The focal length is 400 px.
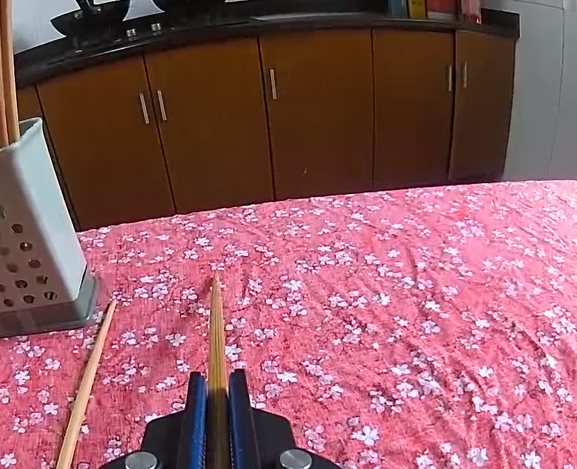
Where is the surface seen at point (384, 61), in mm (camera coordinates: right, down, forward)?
(378, -648, 1375)

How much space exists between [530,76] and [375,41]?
762mm

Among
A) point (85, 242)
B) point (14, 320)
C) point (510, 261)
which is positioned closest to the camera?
point (14, 320)

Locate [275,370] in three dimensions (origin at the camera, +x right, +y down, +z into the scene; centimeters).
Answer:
(-0.6, 7.9, 22.5)

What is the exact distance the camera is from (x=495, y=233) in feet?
1.154

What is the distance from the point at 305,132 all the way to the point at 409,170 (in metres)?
0.507

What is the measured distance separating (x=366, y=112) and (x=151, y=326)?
1.382 meters

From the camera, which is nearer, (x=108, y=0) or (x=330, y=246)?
(x=330, y=246)

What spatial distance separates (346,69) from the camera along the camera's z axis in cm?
136.0

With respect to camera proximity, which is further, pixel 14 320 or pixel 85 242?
pixel 85 242

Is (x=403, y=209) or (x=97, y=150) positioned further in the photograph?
(x=97, y=150)

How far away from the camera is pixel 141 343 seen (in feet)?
0.795

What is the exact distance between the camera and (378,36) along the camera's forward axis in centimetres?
132.1

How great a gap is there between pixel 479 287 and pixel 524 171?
170.0cm

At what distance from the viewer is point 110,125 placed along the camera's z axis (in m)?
1.230

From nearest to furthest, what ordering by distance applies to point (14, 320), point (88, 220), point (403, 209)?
point (14, 320) < point (403, 209) < point (88, 220)

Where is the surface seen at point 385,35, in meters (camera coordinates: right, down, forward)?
(0.383, -0.735, 1.324)

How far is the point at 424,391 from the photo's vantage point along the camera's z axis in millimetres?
207

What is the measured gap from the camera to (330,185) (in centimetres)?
159.8

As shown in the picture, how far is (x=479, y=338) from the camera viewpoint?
0.241 metres

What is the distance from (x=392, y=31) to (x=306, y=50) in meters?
0.352

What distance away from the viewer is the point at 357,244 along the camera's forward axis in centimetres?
33.6

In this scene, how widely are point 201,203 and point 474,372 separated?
4.468ft
